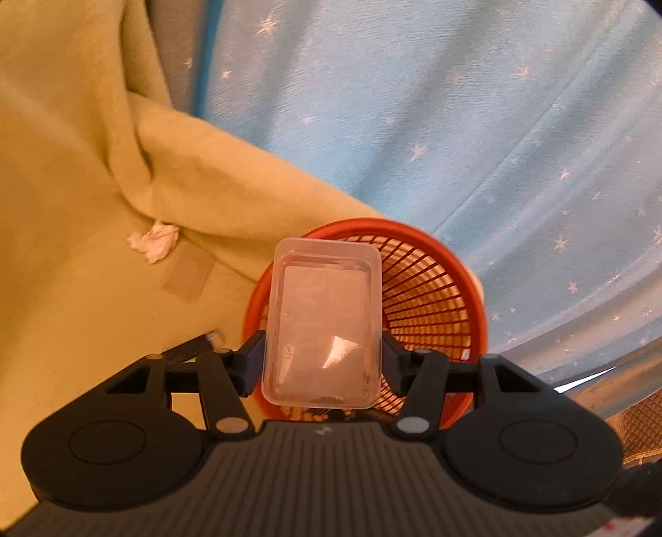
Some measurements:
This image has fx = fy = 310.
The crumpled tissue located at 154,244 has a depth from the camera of 0.38m.
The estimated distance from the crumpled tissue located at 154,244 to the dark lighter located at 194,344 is 0.15m.
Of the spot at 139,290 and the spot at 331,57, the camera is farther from the spot at 139,290.
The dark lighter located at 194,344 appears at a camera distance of 0.35m.
